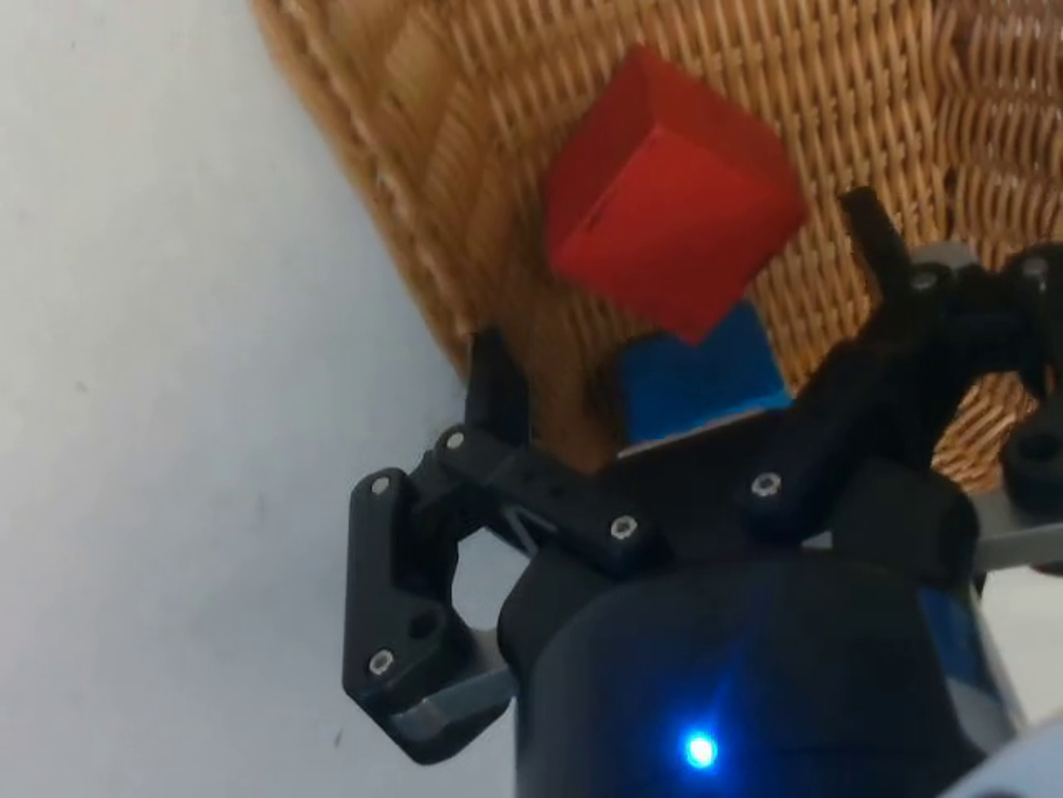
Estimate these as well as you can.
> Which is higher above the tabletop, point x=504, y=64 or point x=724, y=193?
point x=724, y=193
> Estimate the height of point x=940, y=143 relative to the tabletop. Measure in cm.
about 1.9 cm
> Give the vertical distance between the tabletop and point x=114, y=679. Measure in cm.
about 0.0 cm
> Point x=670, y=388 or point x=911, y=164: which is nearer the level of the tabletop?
point x=911, y=164
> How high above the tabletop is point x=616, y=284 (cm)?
about 6.5 cm
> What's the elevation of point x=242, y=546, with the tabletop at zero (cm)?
about 0.0 cm
